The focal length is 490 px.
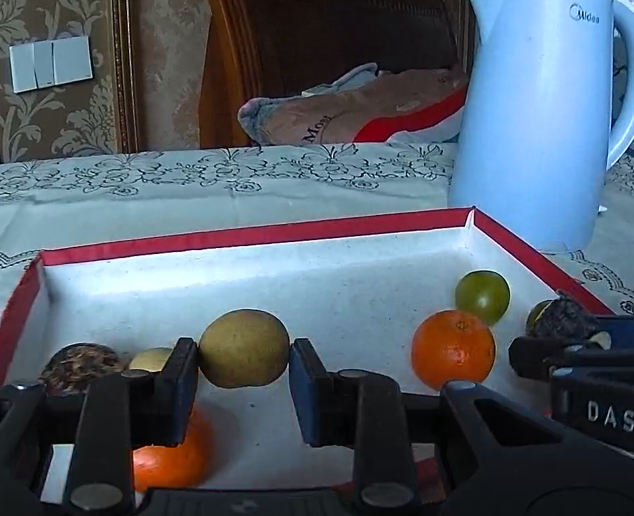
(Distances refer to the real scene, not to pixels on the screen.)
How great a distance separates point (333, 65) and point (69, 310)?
137.4cm

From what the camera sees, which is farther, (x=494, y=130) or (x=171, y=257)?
(x=494, y=130)

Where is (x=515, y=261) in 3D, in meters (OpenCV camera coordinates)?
(0.143, 0.004, 0.336)

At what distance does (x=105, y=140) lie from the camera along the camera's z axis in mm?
967

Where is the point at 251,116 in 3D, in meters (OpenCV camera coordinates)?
(-0.152, -0.336, 1.143)

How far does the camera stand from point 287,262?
33.6 centimetres

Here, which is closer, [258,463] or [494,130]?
[258,463]

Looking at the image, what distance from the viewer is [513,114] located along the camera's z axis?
0.379 m

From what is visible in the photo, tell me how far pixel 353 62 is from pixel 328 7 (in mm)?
211

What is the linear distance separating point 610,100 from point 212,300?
383mm

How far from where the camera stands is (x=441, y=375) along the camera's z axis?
23.0 centimetres

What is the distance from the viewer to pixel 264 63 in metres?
1.197

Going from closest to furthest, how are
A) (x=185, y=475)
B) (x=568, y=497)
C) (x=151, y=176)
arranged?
(x=568, y=497), (x=185, y=475), (x=151, y=176)

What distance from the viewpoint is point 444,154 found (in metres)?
0.632

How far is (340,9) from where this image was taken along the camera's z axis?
150.5 cm

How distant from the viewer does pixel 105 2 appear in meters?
0.855

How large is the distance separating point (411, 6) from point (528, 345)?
2.187 meters

